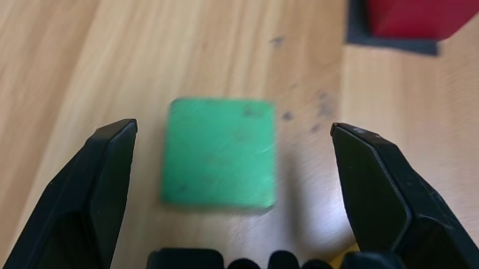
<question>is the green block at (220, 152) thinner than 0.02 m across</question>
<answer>No</answer>
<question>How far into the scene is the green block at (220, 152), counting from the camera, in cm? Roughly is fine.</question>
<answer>The camera sees the green block at (220, 152) at a depth of 12 cm.</answer>
